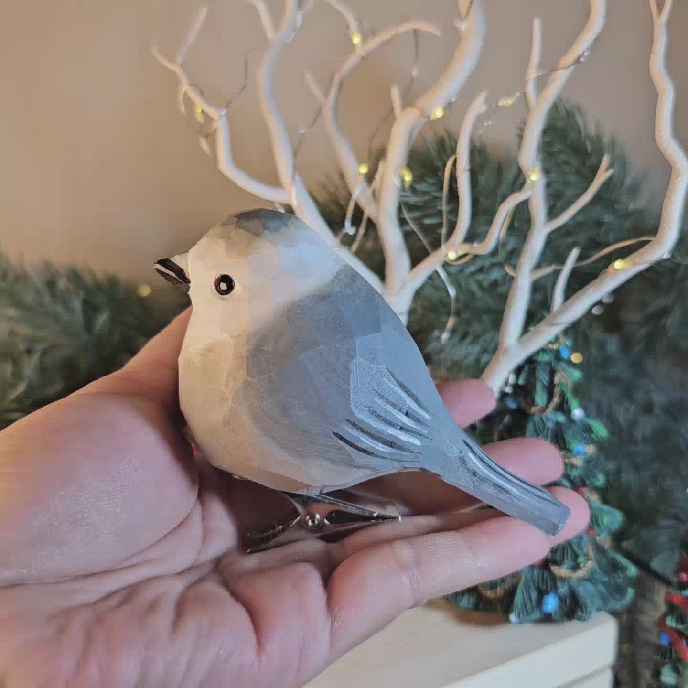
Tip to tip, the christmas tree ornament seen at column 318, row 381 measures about 4 inches.
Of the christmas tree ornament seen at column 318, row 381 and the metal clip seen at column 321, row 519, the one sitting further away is the metal clip.
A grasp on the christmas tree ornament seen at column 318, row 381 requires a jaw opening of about 2 inches.
